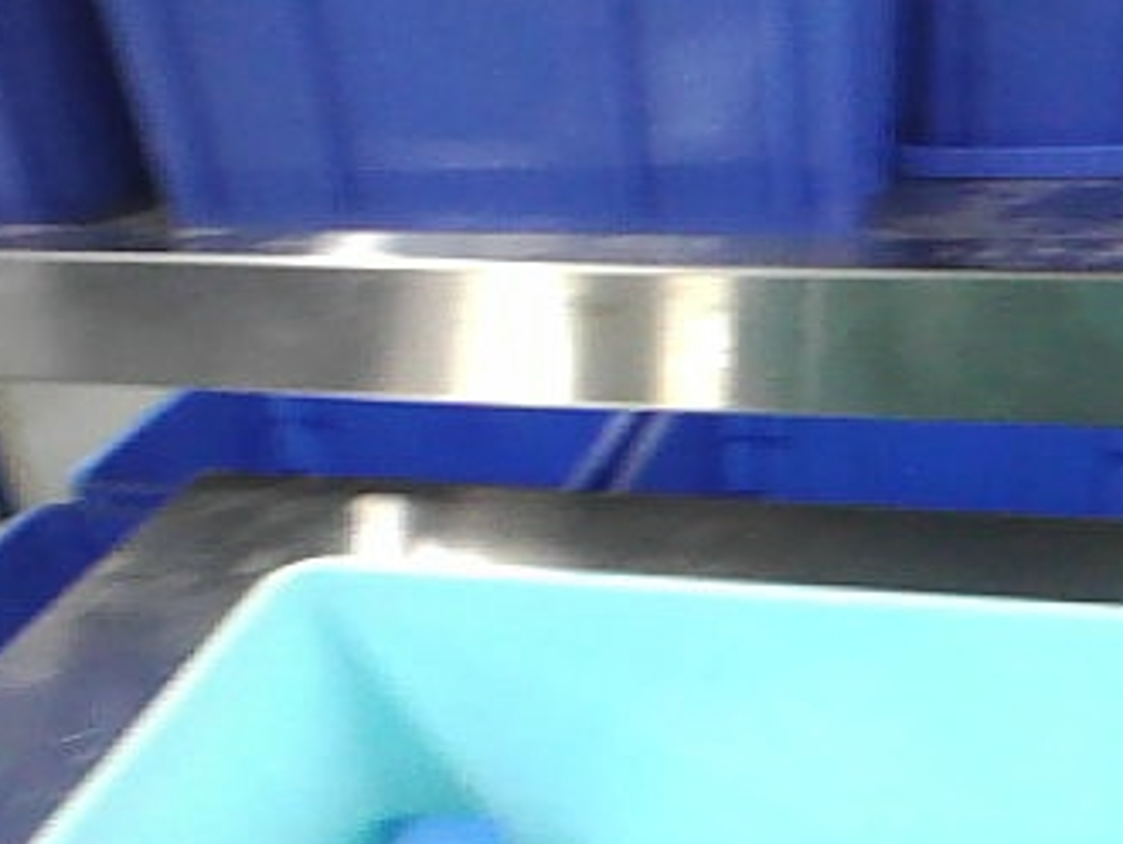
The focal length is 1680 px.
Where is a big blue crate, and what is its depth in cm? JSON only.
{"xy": [580, 56], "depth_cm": 68.0}
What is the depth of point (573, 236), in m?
0.703
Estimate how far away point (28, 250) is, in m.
0.737
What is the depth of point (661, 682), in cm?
45.6
